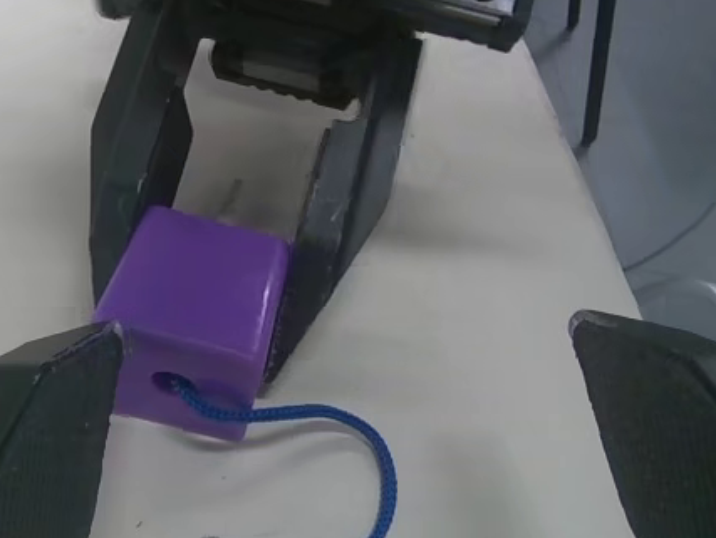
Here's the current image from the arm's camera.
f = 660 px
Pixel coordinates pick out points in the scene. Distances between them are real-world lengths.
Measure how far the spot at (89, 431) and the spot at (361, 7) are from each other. ~99 mm
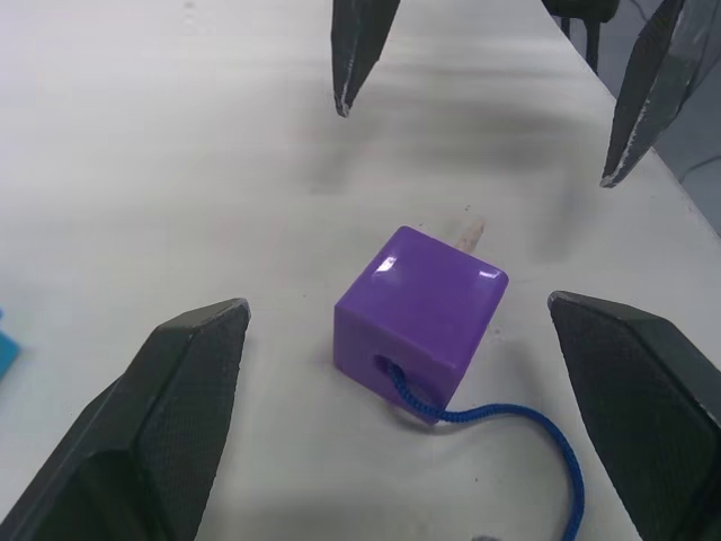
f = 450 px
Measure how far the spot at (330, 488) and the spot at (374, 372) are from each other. ~26 mm
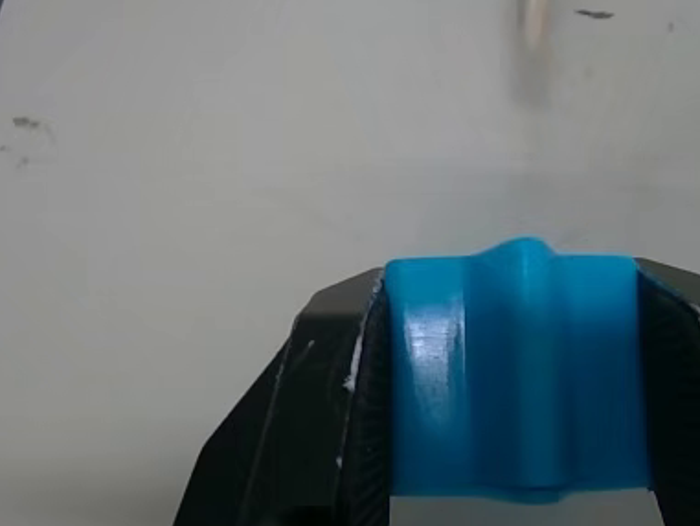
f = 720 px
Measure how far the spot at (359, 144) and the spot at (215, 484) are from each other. ~63 mm
